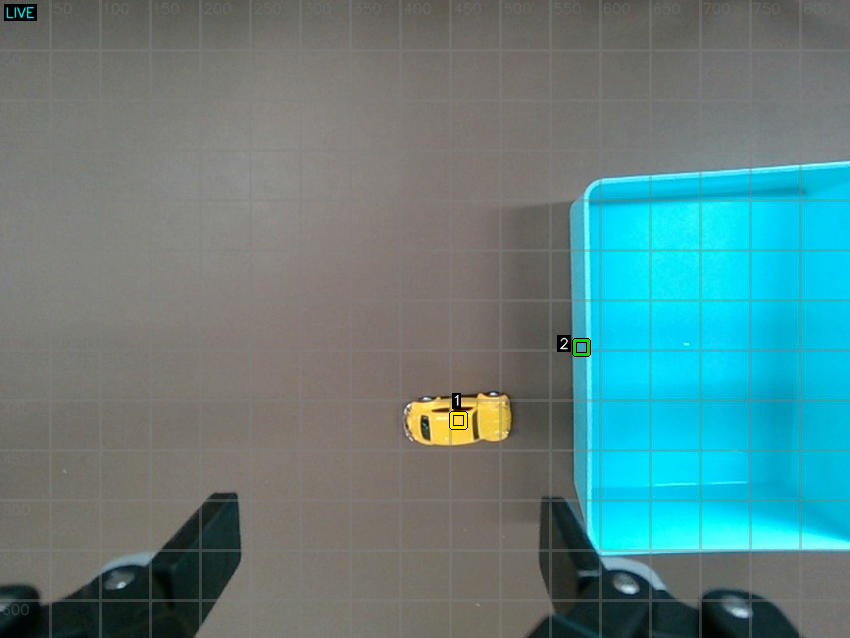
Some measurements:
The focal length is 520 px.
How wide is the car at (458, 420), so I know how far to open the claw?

4.7 cm.

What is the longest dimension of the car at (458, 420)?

10.9 cm.

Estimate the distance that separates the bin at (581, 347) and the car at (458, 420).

13.8 cm.

